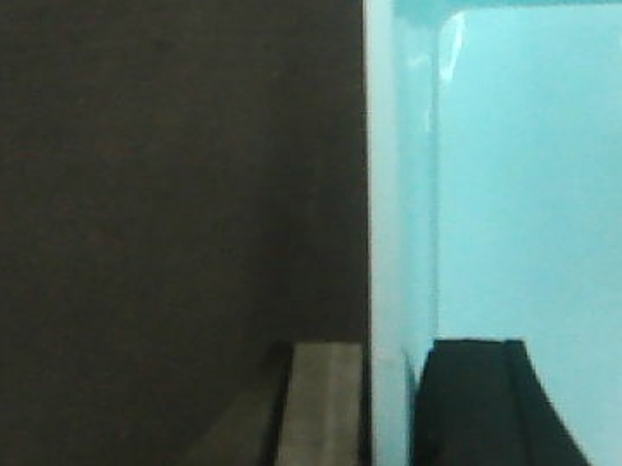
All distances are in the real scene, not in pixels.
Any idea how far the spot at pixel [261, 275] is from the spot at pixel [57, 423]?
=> They're about 0.128m apart.
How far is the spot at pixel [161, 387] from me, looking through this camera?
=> Close to 0.462m.
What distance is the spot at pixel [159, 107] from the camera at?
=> Depth: 0.574m.
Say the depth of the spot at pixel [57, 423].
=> Roughly 0.455m from the viewpoint.
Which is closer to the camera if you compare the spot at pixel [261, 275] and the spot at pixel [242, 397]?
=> It looks like the spot at pixel [242, 397] is nearer.
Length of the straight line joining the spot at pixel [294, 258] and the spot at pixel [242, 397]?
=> About 0.403m.
